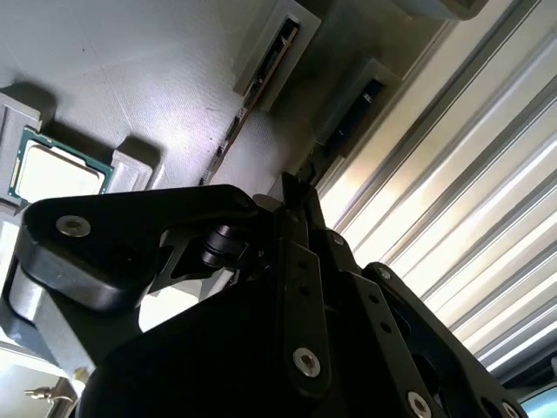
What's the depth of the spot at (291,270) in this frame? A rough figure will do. 8 cm
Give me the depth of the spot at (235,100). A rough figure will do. 14 cm
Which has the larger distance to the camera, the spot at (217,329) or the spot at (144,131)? the spot at (144,131)
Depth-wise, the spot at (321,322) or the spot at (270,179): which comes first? the spot at (321,322)
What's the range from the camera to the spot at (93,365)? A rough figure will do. 6 cm
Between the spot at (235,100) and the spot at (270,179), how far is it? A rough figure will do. 4 cm
